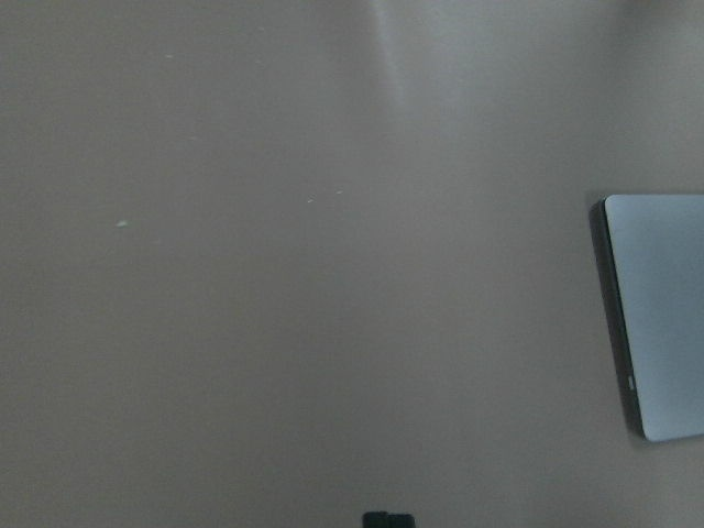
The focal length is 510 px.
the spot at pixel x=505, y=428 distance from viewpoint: 15.6 inches
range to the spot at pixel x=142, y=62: 14.7 inches
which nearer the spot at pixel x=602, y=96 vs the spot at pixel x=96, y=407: The spot at pixel x=96, y=407
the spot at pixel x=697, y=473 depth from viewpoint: 17.1 inches
